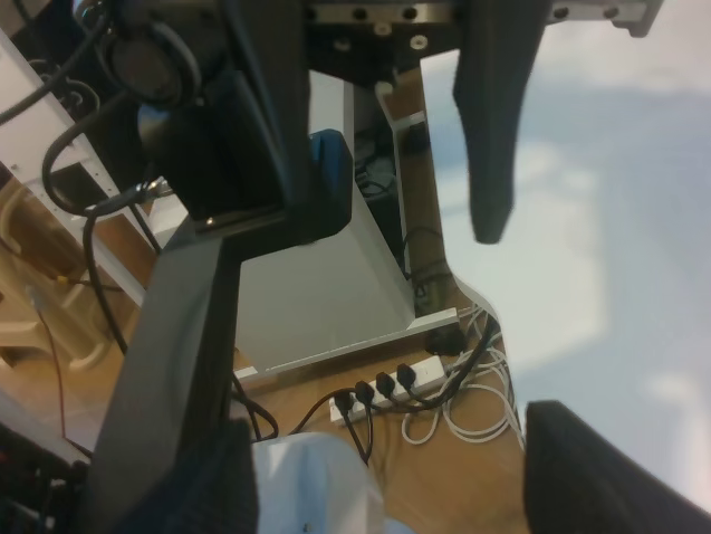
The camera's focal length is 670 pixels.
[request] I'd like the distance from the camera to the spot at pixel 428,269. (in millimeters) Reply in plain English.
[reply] The camera sees the spot at pixel 428,269 at a depth of 1398 mm.
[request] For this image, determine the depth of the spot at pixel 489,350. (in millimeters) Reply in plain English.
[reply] The spot at pixel 489,350 has a depth from the camera of 1235 mm.
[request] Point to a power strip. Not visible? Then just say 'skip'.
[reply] 421,377
